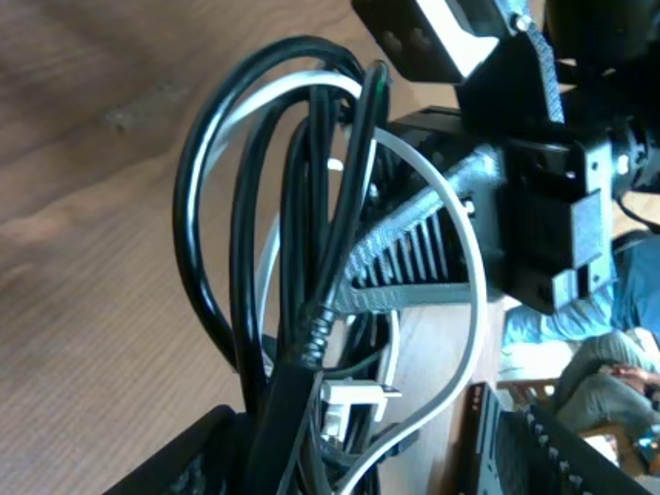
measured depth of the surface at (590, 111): 20 cm.
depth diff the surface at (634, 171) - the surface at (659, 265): -125 cm.
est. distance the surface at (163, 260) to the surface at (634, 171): 26 cm.
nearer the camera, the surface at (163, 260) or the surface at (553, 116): The surface at (553, 116).
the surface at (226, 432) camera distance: 9 cm.
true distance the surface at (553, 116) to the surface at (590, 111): 4 cm.
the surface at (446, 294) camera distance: 18 cm.
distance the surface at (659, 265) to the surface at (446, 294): 161 cm.
